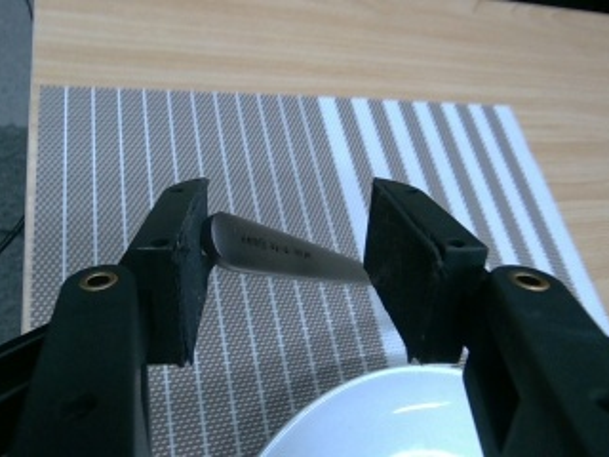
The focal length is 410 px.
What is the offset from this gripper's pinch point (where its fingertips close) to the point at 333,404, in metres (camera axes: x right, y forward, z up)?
(0.017, 0.059, -0.075)

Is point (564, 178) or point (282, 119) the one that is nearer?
point (282, 119)

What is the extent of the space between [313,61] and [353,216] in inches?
4.31

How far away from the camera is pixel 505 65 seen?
0.333 metres

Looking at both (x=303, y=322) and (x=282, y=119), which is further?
(x=282, y=119)

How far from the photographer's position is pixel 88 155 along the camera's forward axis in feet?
0.633

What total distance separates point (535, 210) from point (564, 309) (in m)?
0.232

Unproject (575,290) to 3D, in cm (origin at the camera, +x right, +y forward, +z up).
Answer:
(16.0, 26.1, -3.7)

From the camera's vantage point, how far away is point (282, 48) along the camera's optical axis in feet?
0.863

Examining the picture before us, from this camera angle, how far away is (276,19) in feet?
0.893

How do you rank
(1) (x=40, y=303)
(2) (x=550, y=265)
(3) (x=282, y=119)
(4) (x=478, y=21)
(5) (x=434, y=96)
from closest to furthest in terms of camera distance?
(1) (x=40, y=303)
(3) (x=282, y=119)
(2) (x=550, y=265)
(5) (x=434, y=96)
(4) (x=478, y=21)

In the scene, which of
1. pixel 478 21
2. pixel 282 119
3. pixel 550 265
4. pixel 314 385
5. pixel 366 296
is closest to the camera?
pixel 314 385

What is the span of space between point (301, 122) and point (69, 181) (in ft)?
0.426

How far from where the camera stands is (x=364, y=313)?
0.685 feet

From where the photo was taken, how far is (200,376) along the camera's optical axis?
6.77 inches

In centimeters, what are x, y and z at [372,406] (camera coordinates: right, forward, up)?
(2.8, 17.7, -7.5)

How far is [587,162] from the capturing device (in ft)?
1.037

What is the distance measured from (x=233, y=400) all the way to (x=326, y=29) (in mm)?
241

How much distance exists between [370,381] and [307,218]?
87 millimetres

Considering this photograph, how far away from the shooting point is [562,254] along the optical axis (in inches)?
10.60

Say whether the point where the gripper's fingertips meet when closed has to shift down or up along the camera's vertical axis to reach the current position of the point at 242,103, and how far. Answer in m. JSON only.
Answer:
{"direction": "up", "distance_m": 0.067}

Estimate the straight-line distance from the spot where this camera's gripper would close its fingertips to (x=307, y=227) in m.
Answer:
0.109

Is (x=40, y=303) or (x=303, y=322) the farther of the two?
(x=303, y=322)

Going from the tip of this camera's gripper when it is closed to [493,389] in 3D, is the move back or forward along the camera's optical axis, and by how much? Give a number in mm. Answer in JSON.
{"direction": "back", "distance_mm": 33}

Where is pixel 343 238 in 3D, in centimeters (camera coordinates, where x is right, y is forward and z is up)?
(2.0, 22.2, -0.6)

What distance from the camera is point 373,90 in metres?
0.274
